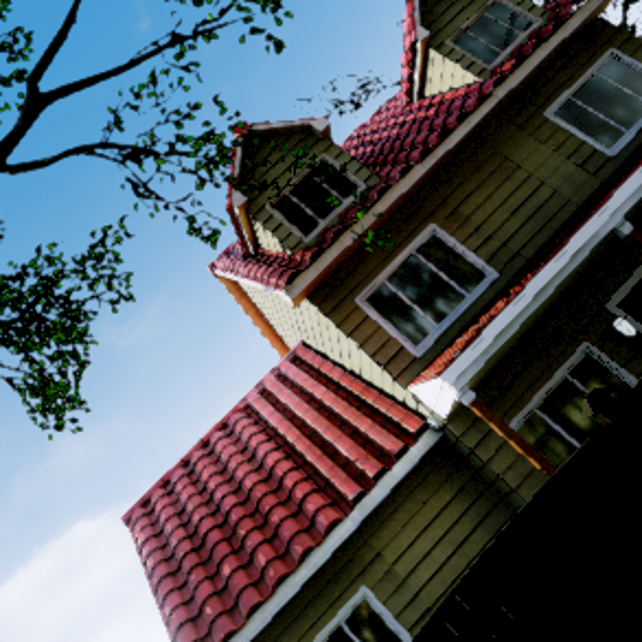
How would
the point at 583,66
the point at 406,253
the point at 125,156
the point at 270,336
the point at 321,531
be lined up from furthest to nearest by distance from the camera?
the point at 270,336, the point at 583,66, the point at 406,253, the point at 321,531, the point at 125,156

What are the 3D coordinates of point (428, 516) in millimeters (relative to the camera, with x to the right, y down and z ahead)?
(1597, 2955, 11979)

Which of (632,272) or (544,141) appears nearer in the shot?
(632,272)

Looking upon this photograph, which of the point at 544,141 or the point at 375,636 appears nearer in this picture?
the point at 375,636

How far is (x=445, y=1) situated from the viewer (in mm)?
14045

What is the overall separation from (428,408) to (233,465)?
439cm

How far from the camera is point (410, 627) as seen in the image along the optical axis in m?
11.5

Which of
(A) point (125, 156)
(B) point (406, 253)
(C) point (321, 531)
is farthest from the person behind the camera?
(B) point (406, 253)

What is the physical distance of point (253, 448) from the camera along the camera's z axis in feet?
46.2

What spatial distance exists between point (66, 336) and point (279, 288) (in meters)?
4.48

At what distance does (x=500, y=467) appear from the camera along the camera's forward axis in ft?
36.9

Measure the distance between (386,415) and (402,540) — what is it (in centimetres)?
191

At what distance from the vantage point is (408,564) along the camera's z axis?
38.7ft

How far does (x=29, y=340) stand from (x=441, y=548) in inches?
296

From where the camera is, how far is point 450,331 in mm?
11929

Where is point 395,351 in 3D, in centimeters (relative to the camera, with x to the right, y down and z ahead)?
(115, 43, 1187)

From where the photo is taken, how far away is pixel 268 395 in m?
15.4

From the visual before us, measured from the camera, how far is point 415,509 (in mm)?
12010

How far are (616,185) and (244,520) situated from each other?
804cm

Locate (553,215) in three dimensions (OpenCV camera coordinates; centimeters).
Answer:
(390, -186, 1246)

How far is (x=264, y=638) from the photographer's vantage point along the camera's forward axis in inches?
455

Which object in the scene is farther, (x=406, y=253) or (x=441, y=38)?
(x=441, y=38)

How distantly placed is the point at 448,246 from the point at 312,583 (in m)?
5.86
